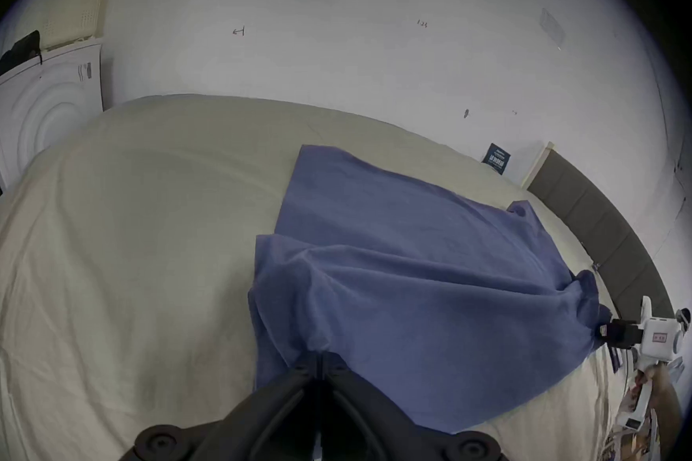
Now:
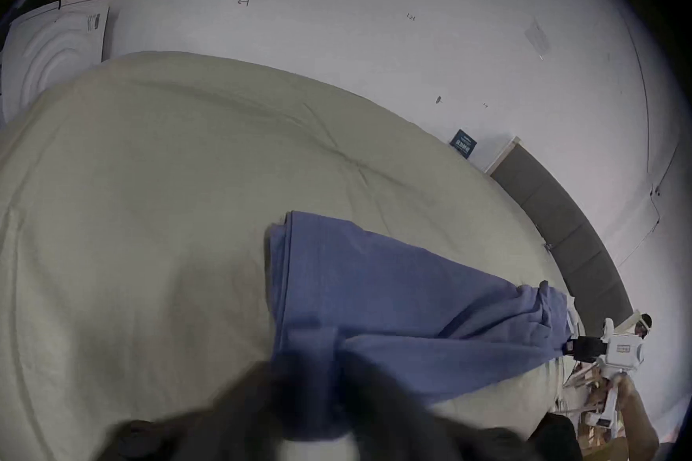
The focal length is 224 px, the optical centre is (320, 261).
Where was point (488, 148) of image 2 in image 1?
[522, 159]
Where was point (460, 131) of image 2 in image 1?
[492, 145]
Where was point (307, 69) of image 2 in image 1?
[320, 99]
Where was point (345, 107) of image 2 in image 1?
[367, 145]
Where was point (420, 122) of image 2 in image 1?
[450, 141]
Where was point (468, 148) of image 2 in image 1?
[502, 162]
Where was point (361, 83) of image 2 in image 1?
[380, 106]
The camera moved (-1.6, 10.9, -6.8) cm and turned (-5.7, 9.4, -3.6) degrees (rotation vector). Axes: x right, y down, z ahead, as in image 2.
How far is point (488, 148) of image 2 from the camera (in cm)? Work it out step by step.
Match in image 1: (522, 159)
Lens distortion: too large to triangulate
Depth ≈ 100.4 cm
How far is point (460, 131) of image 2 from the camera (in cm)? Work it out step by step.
Match in image 1: (492, 145)
Lens distortion: too large to triangulate
Depth ≈ 94.5 cm
